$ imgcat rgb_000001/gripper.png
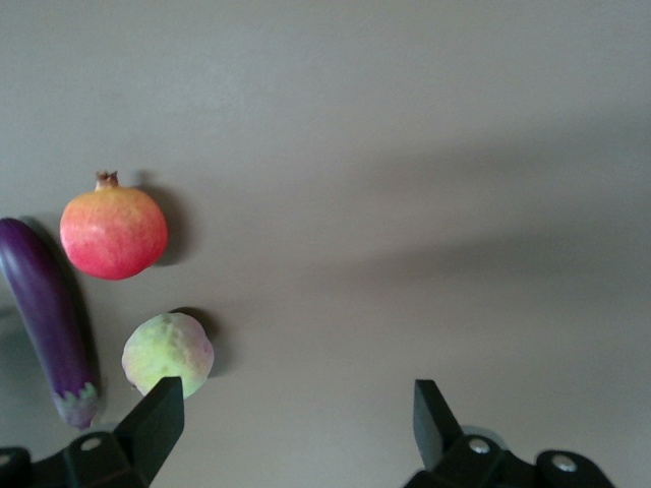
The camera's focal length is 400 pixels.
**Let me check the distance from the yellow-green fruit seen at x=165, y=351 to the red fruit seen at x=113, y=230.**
11.1 centimeters

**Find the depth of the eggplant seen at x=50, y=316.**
35.6 centimeters

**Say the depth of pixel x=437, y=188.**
31.7 centimeters

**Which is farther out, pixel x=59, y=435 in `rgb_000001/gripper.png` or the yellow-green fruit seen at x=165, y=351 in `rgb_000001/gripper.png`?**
pixel x=59, y=435 in `rgb_000001/gripper.png`

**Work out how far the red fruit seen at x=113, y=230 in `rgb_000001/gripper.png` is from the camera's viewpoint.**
29.0 centimeters

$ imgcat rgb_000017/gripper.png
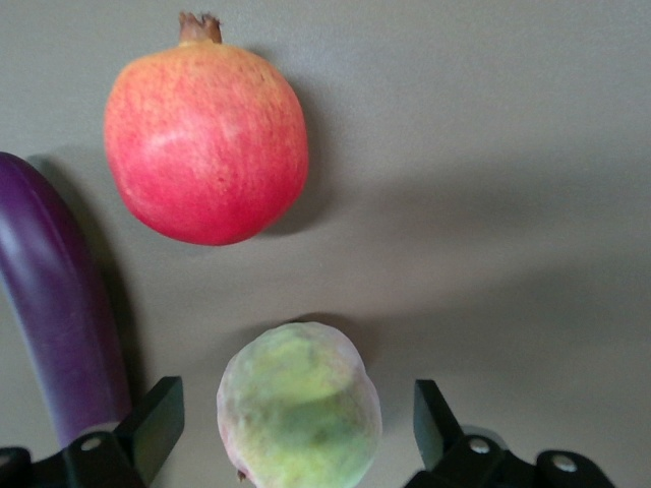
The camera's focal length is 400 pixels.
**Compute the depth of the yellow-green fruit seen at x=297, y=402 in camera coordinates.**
15.5 centimeters

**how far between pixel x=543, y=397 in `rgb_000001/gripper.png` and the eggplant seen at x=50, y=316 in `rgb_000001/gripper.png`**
46.1 centimeters

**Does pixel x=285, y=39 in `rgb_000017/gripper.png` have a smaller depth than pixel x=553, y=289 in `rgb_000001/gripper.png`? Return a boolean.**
true

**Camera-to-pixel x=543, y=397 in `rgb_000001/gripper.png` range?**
36.3 centimeters

